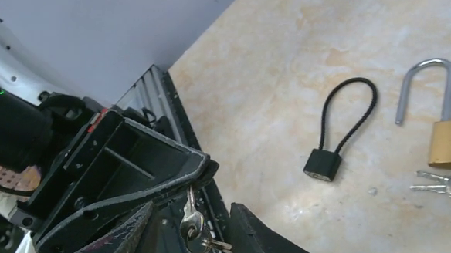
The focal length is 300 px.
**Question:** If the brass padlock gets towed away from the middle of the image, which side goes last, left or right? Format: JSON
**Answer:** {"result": "left"}

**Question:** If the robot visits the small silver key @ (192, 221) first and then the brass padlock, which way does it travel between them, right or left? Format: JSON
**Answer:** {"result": "right"}

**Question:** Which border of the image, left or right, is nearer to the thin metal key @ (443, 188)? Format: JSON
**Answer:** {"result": "right"}

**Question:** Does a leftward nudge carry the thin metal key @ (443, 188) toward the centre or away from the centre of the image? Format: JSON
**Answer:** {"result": "toward the centre"}

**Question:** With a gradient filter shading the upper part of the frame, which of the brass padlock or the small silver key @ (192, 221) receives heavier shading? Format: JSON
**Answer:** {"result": "the brass padlock"}

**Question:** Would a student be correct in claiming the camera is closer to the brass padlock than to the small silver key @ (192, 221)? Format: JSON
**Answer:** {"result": "no"}

